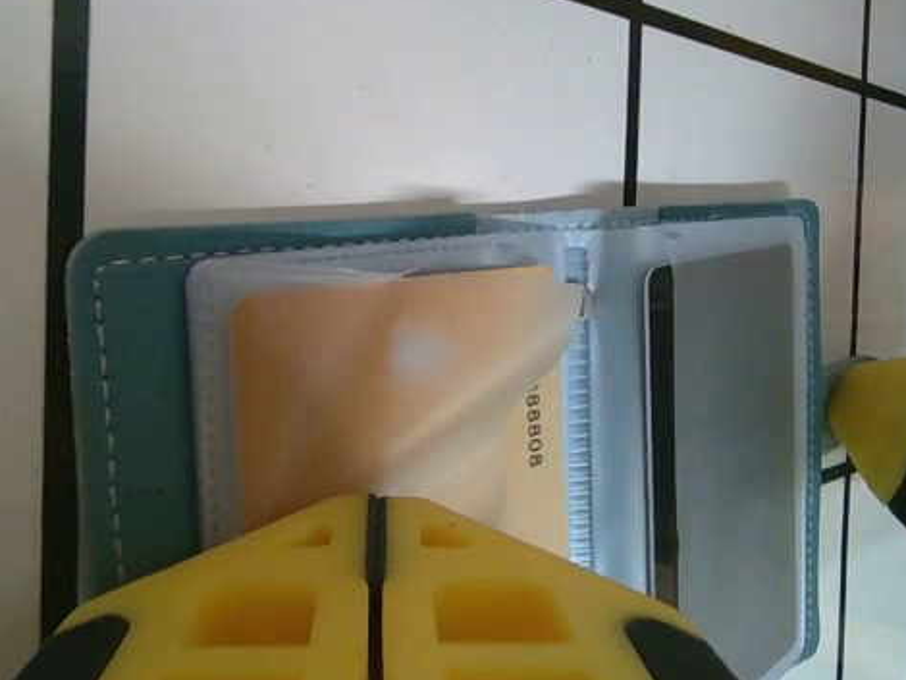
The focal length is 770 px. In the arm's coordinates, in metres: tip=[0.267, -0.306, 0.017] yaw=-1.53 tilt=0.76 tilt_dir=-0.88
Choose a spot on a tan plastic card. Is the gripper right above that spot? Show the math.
Tan plastic card: at (388, 407)
Where the gripper would land: (322, 507)
Gap right in the picture ≈ 0.008 m
Gap up in the picture ≈ 0.014 m
Picture right, in the arm's axes = (cos(yaw), sin(yaw)) = (cos(-1.53), sin(-1.53)) = (0.041, -0.999)
Picture up, in the arm's axes = (-sin(yaw), cos(yaw)) = (0.999, 0.041)
Move = gap right * picture right + gap up * picture up = 0.008 * (0.041, -0.999) + 0.014 * (0.999, 0.041) = (0.014, -0.007) m
Goal = tip + move = (0.267, -0.306) + (0.014, -0.007) = (0.281, -0.313) m
Distance to move = sqrt(0.014^2 + (-0.007)^2) = 0.016 m
Lined up (within 0.02 m)? 0.016 < 0.02, so yes
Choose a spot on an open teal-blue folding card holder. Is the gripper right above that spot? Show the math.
Open teal-blue folding card holder: at (128, 407)
Where the gripper would land: (322, 507)
Gap right in the picture ≈ -0.026 m
Gap up in the picture ≈ 0.017 m
Picture right, in the arm's axes = (cos(yaw), sin(yaw)) = (cos(-1.53), sin(-1.53)) = (0.041, -0.999)
Picture up, in the arm's axes = (-sin(yaw), cos(yaw)) = (0.999, 0.041)
Move = gap right * picture right + gap up * picture up = -0.026 * (0.041, -0.999) + 0.017 * (0.999, 0.041) = (0.016, 0.027) m
Goal = tip + move = (0.267, -0.306) + (0.016, 0.027) = (0.283, -0.279) m
Distance to move = sqrt(0.016^2 + 0.027^2) = 0.031 m
Lined up (within 0.02 m)? 0.031 >= 0.02, so no
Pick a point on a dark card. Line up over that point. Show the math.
Dark card: at (735, 445)
Where the gripper would land: (322, 507)
Gap right in the picture ≈ 0.096 m
Gap up in the picture ≈ -0.007 m, after correcting for the viewing angle (in raw pixels, the point is above the landing spot)
Picture right, in the arm's axes = (cos(yaw), sin(yaw)) = (cos(-1.53), sin(-1.53)) = (0.041, -0.999)
Picture up, in the arm's axes = (-sin(yaw), cos(yaw)) = (0.999, 0.041)
Move = gap right * picture right + gap up * picture up = 0.096 * (0.041, -0.999) + (-0.007) * (0.999, 0.041) = (-0.003, -0.096) m
Goal = tip + move = (0.267, -0.306) + (-0.003, -0.096) = (0.264, -0.402) m
Distance to move = sqrt((-0.003)^2 + (-0.096)^2) = 0.096 m
Lined up before moving (within 0.02 m)? 0.096 >= 0.02, so no
